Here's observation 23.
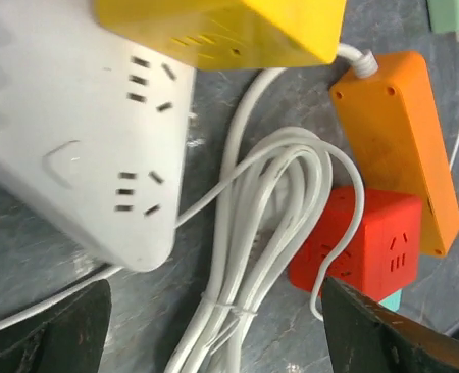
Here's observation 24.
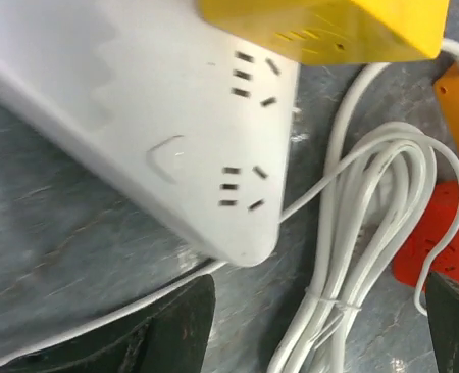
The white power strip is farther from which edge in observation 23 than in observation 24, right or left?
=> right
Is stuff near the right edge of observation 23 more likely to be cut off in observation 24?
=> yes
